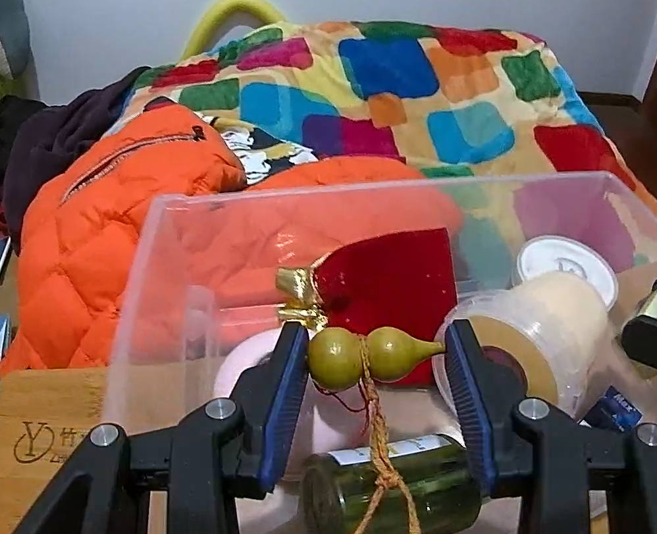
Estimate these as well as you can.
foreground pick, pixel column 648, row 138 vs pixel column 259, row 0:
Pixel column 259, row 0
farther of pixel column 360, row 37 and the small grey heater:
Not in this picture
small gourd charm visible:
Yes
